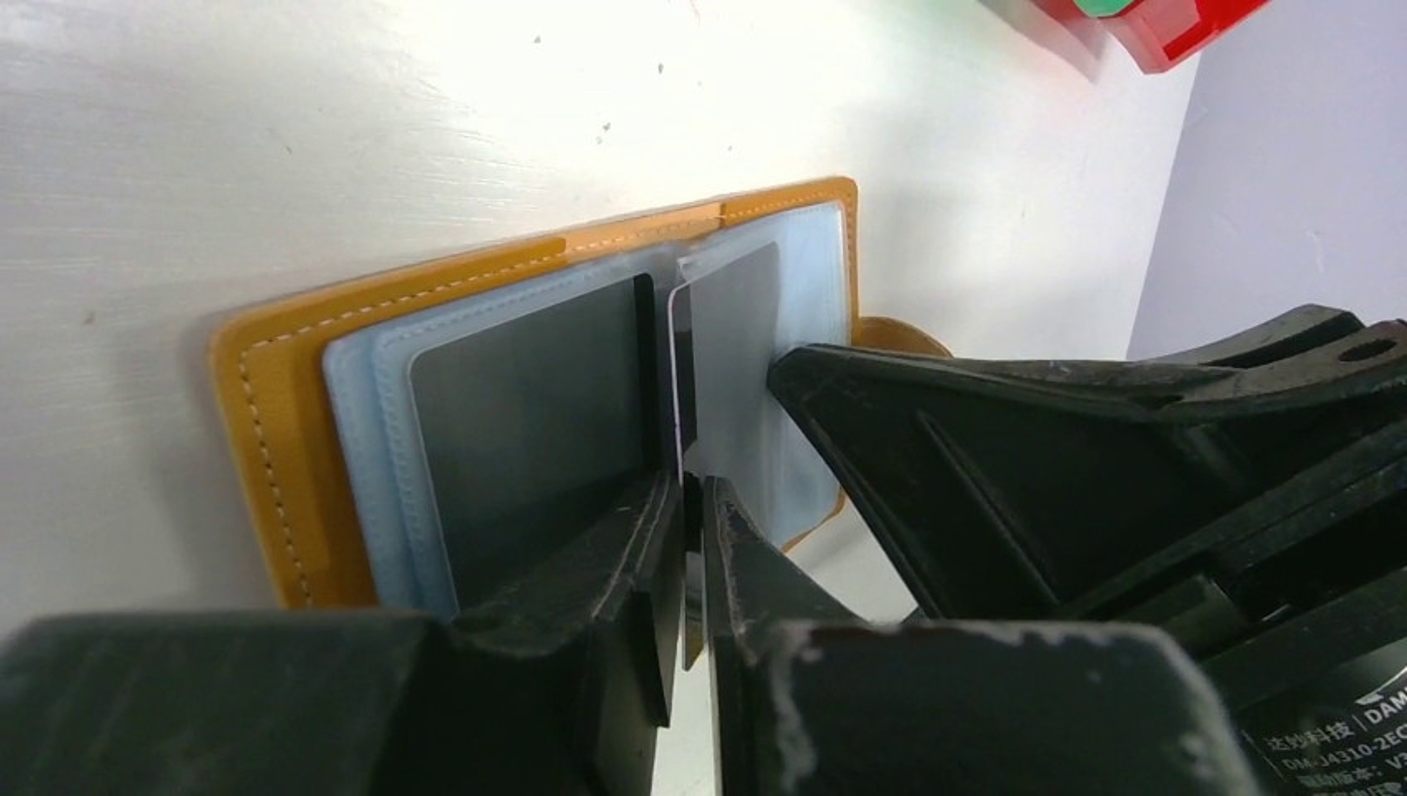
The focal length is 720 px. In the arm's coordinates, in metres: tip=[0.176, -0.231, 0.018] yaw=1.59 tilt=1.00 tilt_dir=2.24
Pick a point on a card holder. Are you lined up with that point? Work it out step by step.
Card holder: pixel (279, 435)
Where the gripper would land if lowered vertically: (647, 469)
Offset right in the image ~ -0.070 m
Offset up in the image ~ 0.031 m
Image right, in the arm's axes = (cos(yaw), sin(yaw)) = (cos(1.59), sin(1.59)) = (-0.019, 1.000)
Image up, in the arm's axes = (-sin(yaw), cos(yaw)) = (-1.000, -0.019)
Move = offset right * image right + offset up * image up = -0.070 * (-0.019, 1.000) + 0.031 * (-1.000, -0.019) = (-0.030, -0.071) m
Goal = tip + move = (0.176, -0.231) + (-0.030, -0.071) = (0.146, -0.302) m
Distance to move = sqrt((-0.030)**2 + (-0.071)**2) = 0.077 m
Lined up (within 0.02 m)? 0.077 >= 0.02, so no
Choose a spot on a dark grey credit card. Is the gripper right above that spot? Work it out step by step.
Dark grey credit card: pixel (515, 415)
Where the gripper would land if lowered vertically: (647, 469)
Offset right in the image ~ -0.038 m
Offset up in the image ~ 0.026 m
Image right, in the arm's axes = (cos(yaw), sin(yaw)) = (cos(1.59), sin(1.59)) = (-0.019, 1.000)
Image up, in the arm's axes = (-sin(yaw), cos(yaw)) = (-1.000, -0.019)
Move = offset right * image right + offset up * image up = -0.038 * (-0.019, 1.000) + 0.026 * (-1.000, -0.019) = (-0.025, -0.038) m
Goal = tip + move = (0.176, -0.231) + (-0.025, -0.038) = (0.151, -0.269) m
Distance to move = sqrt((-0.025)**2 + (-0.038)**2) = 0.045 m
Lined up (within 0.02 m)? 0.045 >= 0.02, so no
